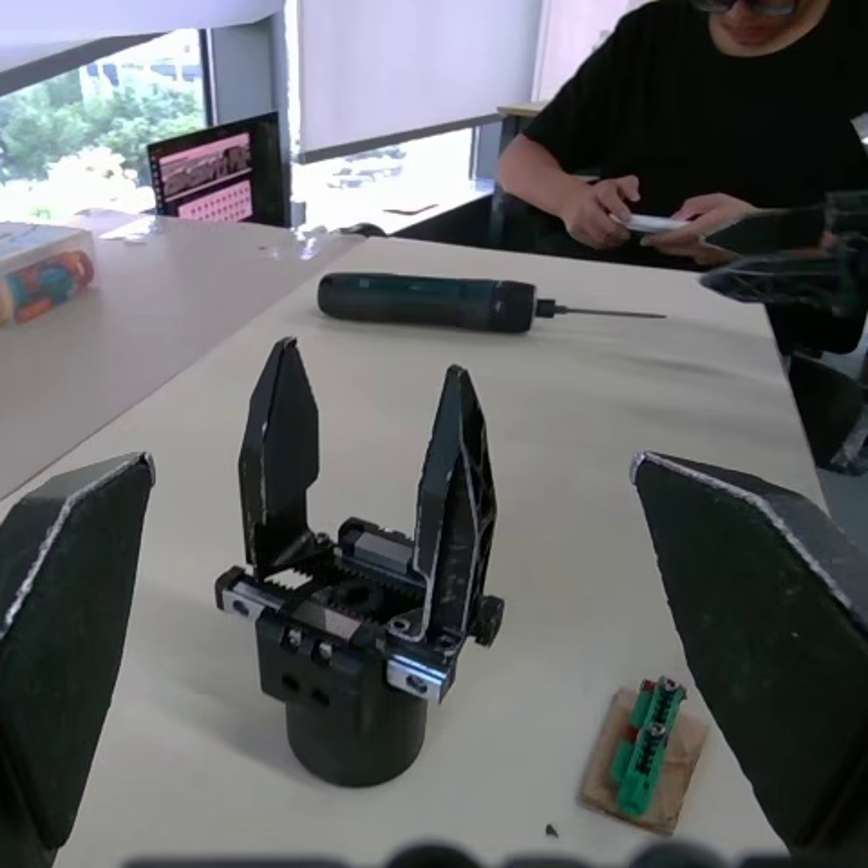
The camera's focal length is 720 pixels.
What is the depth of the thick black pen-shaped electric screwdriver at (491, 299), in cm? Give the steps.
True span ≈ 3.8 cm
Opposite edges: (490, 331), (493, 281)
Apparent span = sqrt((493 - 490)^2 + (331 - 281)^2) = 50 px
Distance = focal length * true span / apparent span = 720 * 3.8 / 50 = 54.7 cm
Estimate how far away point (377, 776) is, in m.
0.229
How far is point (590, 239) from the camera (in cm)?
89.7
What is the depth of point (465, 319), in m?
0.539
